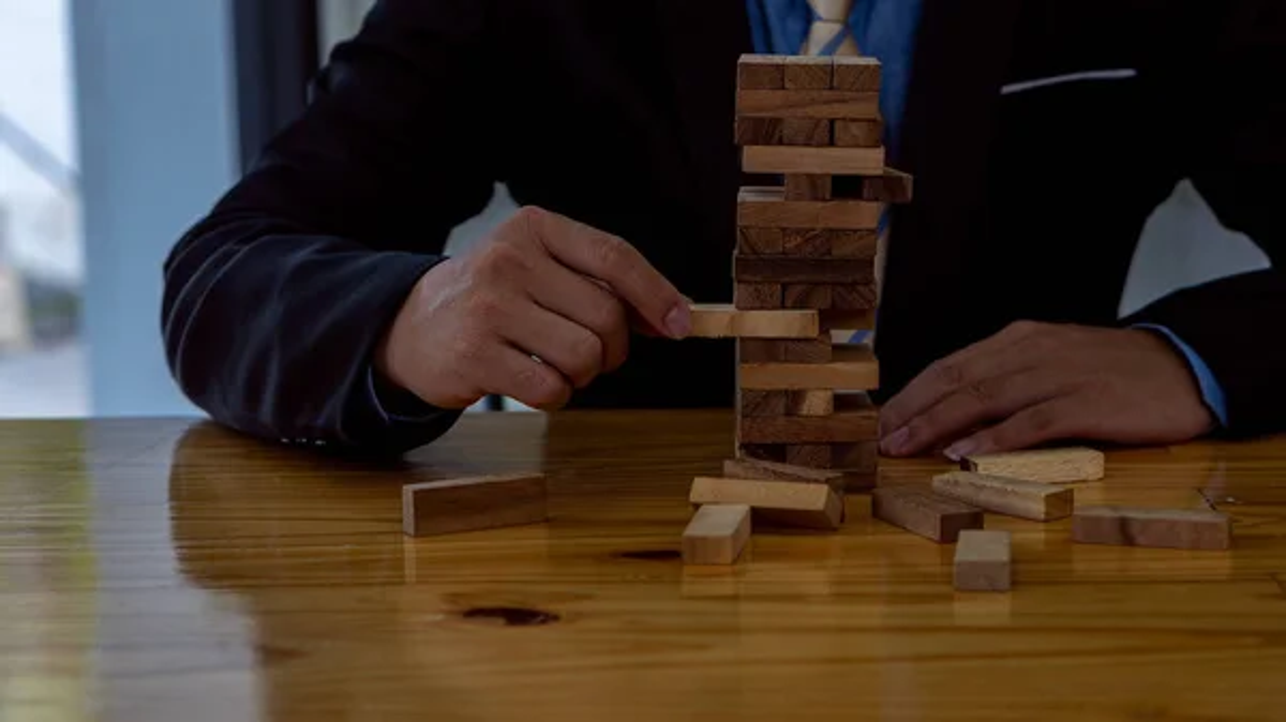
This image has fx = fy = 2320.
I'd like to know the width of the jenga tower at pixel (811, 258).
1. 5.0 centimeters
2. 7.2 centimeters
2
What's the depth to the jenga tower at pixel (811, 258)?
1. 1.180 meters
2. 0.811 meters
1
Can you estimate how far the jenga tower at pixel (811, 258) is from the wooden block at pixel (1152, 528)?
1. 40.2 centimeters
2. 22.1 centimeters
2
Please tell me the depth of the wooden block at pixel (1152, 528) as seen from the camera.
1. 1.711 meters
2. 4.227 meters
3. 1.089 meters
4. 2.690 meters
3
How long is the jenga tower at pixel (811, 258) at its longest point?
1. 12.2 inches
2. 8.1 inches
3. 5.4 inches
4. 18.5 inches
2
